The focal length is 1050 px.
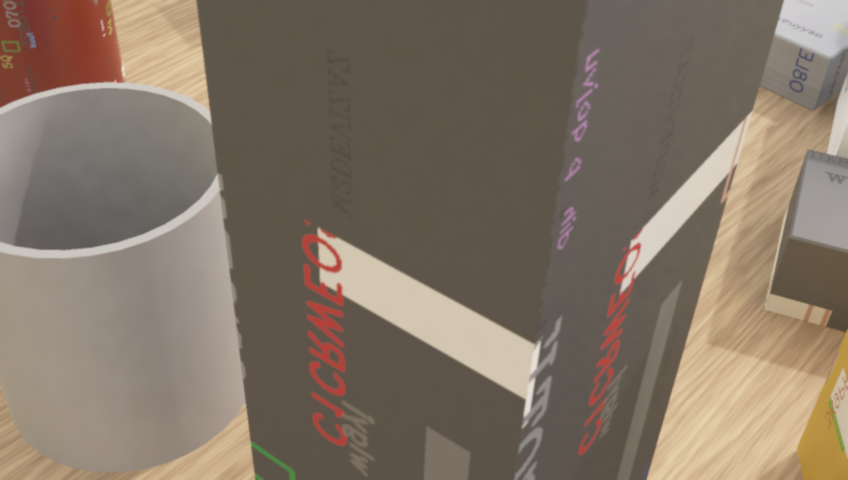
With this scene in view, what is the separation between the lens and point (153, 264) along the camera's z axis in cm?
27.6

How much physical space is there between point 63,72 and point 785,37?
315 millimetres

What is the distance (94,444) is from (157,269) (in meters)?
0.070

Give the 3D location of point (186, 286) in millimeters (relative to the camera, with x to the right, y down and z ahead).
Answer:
(-65, 13, 289)

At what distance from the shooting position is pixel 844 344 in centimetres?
30.3

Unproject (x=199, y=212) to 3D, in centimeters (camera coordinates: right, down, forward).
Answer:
(-6.0, -0.7, 28.0)

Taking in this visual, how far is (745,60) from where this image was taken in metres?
0.185

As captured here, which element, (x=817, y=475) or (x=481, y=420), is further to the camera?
(x=817, y=475)

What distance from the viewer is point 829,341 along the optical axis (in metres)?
0.375

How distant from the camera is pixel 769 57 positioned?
48.8 centimetres

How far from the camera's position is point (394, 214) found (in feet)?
0.525

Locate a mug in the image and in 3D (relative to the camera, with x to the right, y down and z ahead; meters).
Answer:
[125, 310], at (-0.080, 0.019, 0.281)

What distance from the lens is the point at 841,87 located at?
19.57 inches

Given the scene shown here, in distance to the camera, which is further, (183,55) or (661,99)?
(183,55)

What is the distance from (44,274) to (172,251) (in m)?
0.032

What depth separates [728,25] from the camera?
0.168m

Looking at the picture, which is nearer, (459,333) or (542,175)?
(542,175)

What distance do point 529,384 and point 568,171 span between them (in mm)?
40
